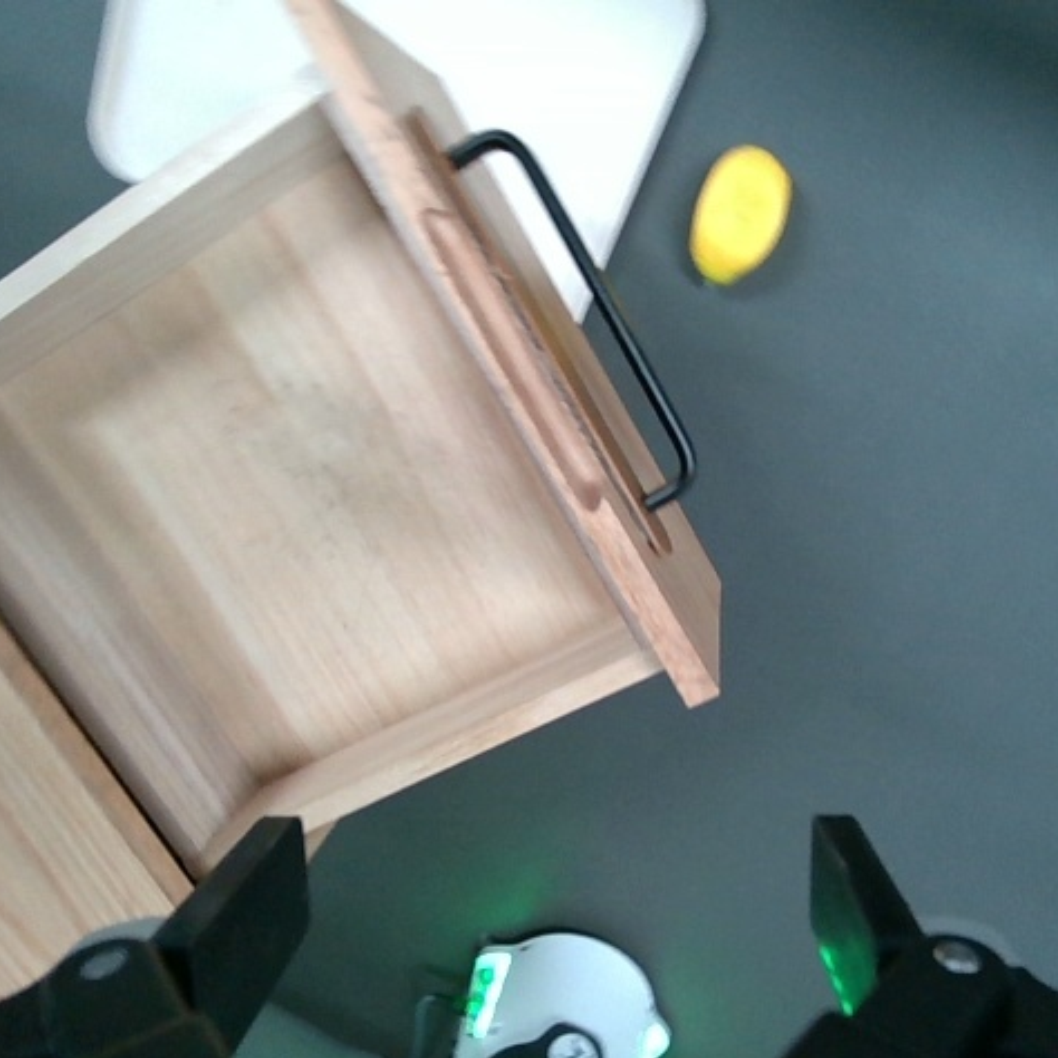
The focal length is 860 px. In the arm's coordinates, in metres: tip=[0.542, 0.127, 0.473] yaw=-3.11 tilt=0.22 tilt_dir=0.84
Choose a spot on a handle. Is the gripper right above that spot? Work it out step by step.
Handle: pixel (483, 143)
Where the gripper would land: (640, 579)
Gap right in the picture ≈ -0.075 m
Gap up in the picture ≈ 0.150 m
Picture right, in the arm's axes = (cos(yaw), sin(yaw)) = (cos(-3.11), sin(-3.11)) = (-1.000, -0.032)
Picture up, in the arm's axes = (-sin(yaw), cos(yaw)) = (0.032, -1.000)
Move = gap right × picture right + gap up × picture up = -0.075 × (-1.000, -0.032) + 0.150 × (0.032, -1.000) = (0.080, -0.148) m
Goal = tip + move = (0.542, 0.127) + (0.080, -0.148) = (0.622, -0.021) m
Length of the move = √(0.080² + (-0.148)²) = 0.168 m
Lined up (within 0.02 m)? 0.168 ≥ 0.02, so no
